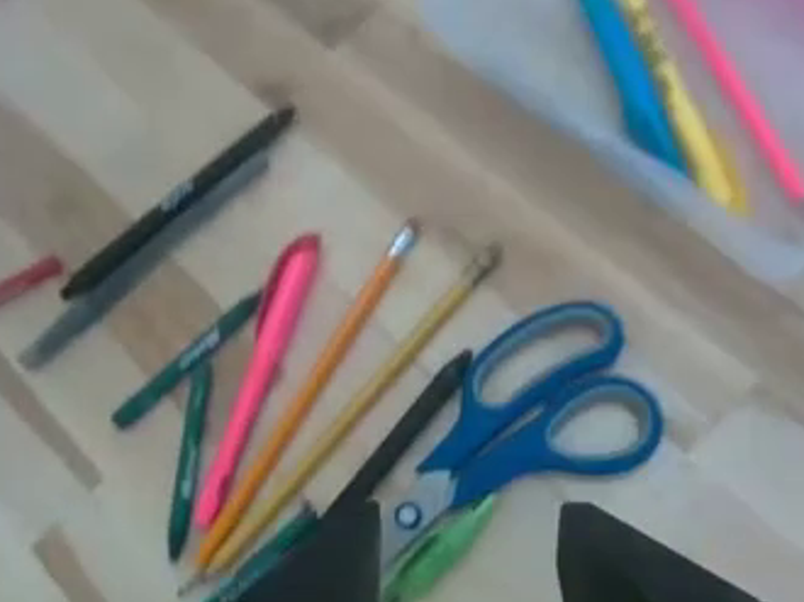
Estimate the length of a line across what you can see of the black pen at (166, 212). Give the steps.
Physical span ≈ 14.4 cm
Opposite edges: (62, 296), (294, 110)
Span in the image = √((294 − 62)² + (296 − 110)²) = 297 px
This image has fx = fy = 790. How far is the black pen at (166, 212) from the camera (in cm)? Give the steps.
Distance from the camera = focal length × physical span / span in the image = 790 × 14.4 / 297 = 38.3 cm
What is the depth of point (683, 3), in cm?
36.0
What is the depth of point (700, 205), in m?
0.311
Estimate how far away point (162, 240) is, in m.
0.382
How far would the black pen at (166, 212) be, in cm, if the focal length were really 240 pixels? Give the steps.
Distance from the camera = focal length × physical span / span in the image = 240 × 14.4 / 297 = 11.6 cm
